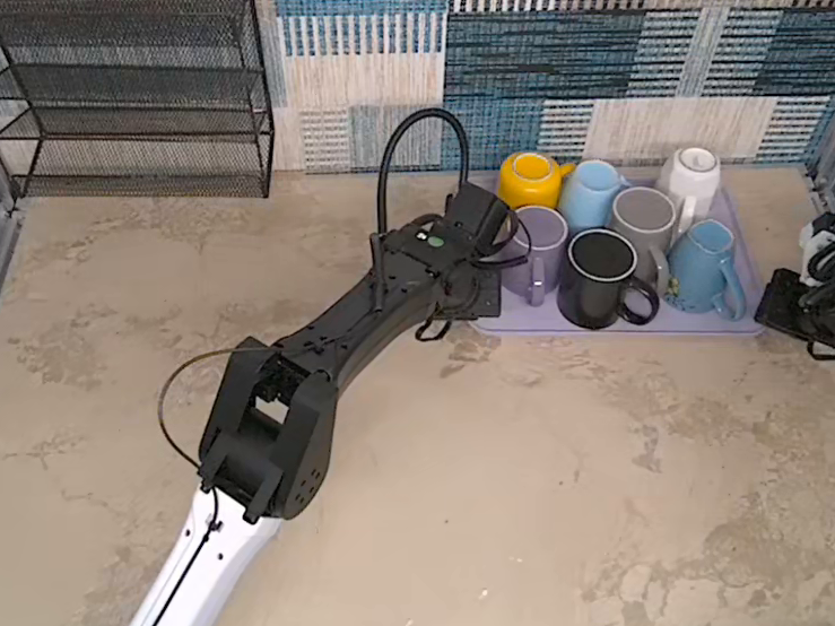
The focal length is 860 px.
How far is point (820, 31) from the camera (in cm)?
110.4
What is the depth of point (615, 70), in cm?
114.9
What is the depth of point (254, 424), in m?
0.69
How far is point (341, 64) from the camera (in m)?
1.13
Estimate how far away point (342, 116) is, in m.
1.20
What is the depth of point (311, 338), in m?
0.70
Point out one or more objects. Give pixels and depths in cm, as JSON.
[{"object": "grey ceramic mug", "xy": [649, 216], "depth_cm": 103.0}]
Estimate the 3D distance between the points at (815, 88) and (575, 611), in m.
0.78
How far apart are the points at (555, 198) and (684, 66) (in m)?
0.26
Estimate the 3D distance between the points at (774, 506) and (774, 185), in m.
0.50
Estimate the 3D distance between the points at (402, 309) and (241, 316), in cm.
38.5
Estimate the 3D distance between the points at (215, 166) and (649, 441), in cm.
70.3
